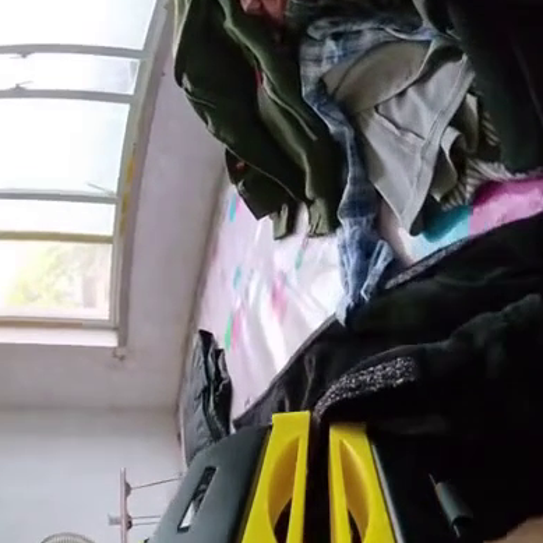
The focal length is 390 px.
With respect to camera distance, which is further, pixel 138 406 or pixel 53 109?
pixel 138 406

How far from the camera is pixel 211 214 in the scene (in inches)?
90.62

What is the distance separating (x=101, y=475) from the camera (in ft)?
7.61

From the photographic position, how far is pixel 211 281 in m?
2.11

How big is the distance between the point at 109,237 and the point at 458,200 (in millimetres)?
2466

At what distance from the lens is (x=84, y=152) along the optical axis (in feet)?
7.51

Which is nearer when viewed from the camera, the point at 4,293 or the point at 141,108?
the point at 141,108

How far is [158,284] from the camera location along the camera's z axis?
2.45 m

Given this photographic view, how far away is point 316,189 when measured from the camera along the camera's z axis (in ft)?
2.20

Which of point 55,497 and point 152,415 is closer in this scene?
point 55,497

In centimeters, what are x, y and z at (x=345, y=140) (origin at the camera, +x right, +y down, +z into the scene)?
(10.5, -20.3, 59.4)

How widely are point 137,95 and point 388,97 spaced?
1.95m

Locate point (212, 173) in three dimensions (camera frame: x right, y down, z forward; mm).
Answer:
(-319, -545, 2196)

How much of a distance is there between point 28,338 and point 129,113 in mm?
1622

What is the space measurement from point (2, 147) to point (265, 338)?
2.17m

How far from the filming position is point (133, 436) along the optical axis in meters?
2.67

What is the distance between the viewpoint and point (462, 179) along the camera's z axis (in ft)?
1.42

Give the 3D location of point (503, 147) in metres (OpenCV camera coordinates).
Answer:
(0.211, -0.134, 0.340)

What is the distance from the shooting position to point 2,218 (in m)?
2.30

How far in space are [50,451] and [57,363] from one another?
635 millimetres

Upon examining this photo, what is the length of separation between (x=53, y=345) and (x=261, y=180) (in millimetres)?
2262
